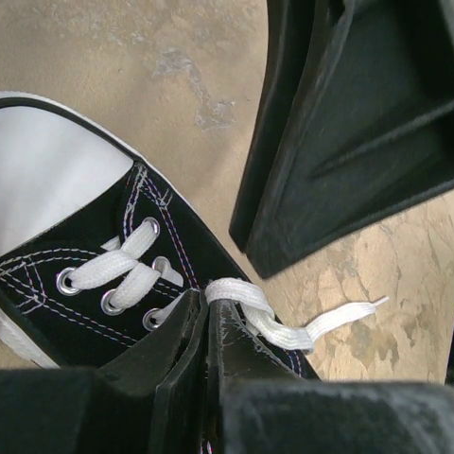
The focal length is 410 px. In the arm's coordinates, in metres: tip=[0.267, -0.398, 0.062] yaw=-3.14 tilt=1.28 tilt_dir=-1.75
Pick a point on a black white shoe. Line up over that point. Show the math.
Black white shoe: at (97, 245)
Going straight down, the gripper lands at: (155, 321)
Offset right in the image ≈ -0.039 m
Offset up in the image ≈ 0.017 m
Image right, in the arm's axes = (cos(yaw), sin(yaw)) = (cos(-3.14), sin(-3.14)) = (-1.000, -0.002)
Image up, in the arm's axes = (-sin(yaw), cos(yaw)) = (0.002, -1.000)
Move = offset right · image right + offset up · image up = -0.039 · (-1.000, -0.002) + 0.017 · (0.002, -1.000) = (0.039, -0.017) m
New position = tip + move = (0.267, -0.398) + (0.039, -0.017) = (0.306, -0.415) m
Distance to move = √(0.039² + (-0.017)²) = 0.043 m
Lined up before the move (within 0.02 m)? 0.043 ≥ 0.02, so no
